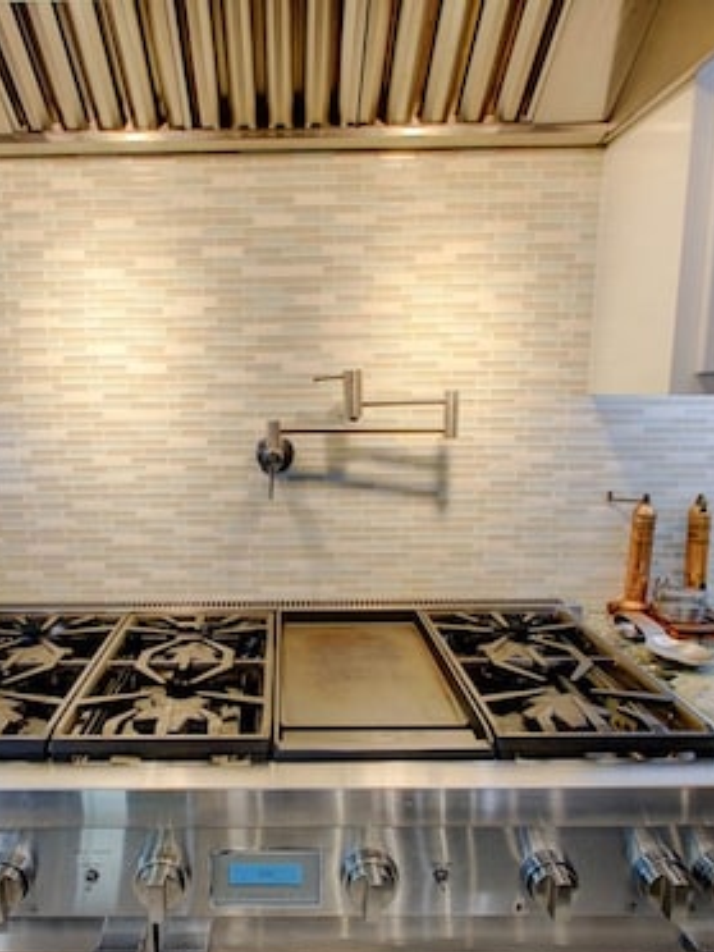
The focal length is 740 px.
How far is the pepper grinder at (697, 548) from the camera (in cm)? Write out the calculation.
Edges: (700, 493), (694, 591)
Actual span ≈ 19.2 cm
Apparent span = √((700 - 694)² + (591 - 493)²) = 98 px
Distance from the camera = focal length · actual span / apparent span = 740 · 19.2 / 98 = 145.0 cm
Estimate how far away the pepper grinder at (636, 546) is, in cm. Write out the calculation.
Edges: (644, 495), (634, 610)
Actual span ≈ 23.0 cm
Apparent span = √((644 - 634)² + (610 - 495)²) = 115 px
Distance from the camera = focal length · actual span / apparent span = 740 · 23.0 / 115 = 148.0 cm
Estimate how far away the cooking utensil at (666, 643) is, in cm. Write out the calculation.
Edges: (613, 617), (706, 665)
Actual span ≈ 18.0 cm
Apparent span = √((706 - 613)² + (665 - 617)²) = 105 px
Distance from the camera = focal length · actual span / apparent span = 740 · 18.0 / 105 = 126.9 cm
